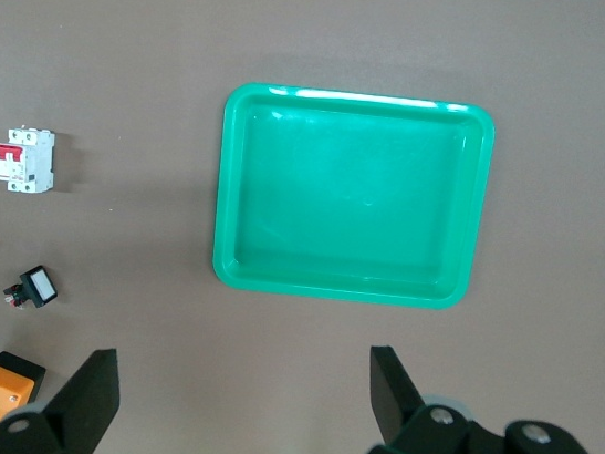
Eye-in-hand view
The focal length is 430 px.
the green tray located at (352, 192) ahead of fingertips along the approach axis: 40.2 centimetres
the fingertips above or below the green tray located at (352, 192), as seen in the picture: Below
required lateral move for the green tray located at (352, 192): Right
